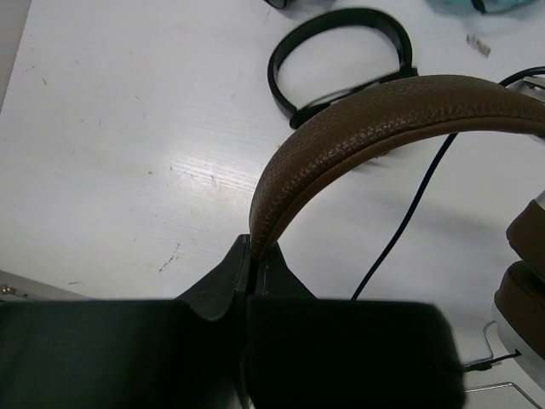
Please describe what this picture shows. A dark gripper is positioned at a brown padded headband above a white surface, with a black ring-shaped object and a black cable nearby.
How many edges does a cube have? Twelve edges
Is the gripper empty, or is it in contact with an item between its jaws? In contact with an item
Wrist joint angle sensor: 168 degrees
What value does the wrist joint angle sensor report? The wrist joint angle sensor reports 168 degrees.
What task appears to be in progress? The gripper appears to be grasping or handling a pair of headphones by the headband.
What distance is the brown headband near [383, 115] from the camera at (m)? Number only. 0.091
